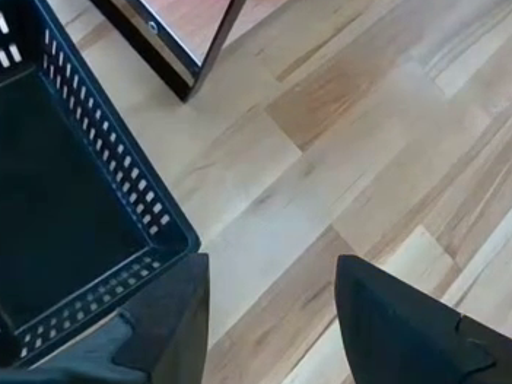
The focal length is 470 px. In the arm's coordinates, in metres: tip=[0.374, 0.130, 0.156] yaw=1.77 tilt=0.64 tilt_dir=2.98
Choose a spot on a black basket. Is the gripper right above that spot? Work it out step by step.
Black basket: pixel (25, 221)
Spot straight below the gripper: (183, 299)
Error right in the image ≈ -0.087 m
Error up in the image ≈ 0.040 m
Image right, in the arm's axes = (cos(yaw), sin(yaw)) = (cos(1.77), sin(1.77)) = (-0.198, 0.980)
Image up, in the arm's axes = (-sin(yaw), cos(yaw)) = (-0.980, -0.198)
Move = error right × image right + error up × image up = -0.087 × (-0.198, 0.980) + 0.040 × (-0.980, -0.198) = (-0.022, -0.093) m
New position = tip + move = (0.374, 0.130) + (-0.022, -0.093) = (0.352, 0.037) m
Distance to move = √((-0.022)² + (-0.093)²) = 0.096 m
Lined up (within 0.02 m)? 0.096 ≥ 0.02, so no
